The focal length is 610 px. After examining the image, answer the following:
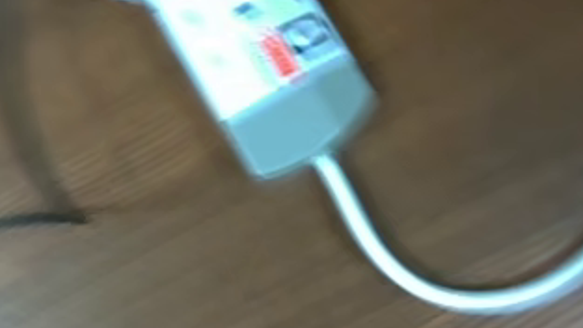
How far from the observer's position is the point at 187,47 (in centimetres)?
27.5

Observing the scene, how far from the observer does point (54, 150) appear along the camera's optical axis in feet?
0.953

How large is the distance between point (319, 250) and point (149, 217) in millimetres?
83

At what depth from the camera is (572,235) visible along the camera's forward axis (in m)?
0.292

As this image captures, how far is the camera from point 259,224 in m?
0.288

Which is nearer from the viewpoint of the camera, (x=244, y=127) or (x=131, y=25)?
(x=244, y=127)

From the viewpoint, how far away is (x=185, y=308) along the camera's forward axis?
11.08 inches

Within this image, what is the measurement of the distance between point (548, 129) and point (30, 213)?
0.824 feet

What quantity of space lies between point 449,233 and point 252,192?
93mm

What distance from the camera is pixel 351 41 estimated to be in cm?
30.2

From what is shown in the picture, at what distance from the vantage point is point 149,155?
29.2cm

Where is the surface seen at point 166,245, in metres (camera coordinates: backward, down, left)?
(-0.285, 0.039, 0.061)

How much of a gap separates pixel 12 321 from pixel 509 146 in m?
0.252

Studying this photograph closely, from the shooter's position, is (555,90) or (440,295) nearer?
(440,295)

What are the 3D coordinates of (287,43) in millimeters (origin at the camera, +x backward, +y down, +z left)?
(-275, -54, 3)

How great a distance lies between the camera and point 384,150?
0.968 ft

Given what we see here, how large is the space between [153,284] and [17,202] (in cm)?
8.0

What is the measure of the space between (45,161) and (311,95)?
0.135m

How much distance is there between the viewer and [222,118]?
0.889 feet

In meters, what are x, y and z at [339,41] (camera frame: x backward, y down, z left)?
(-0.286, -0.056, -0.021)
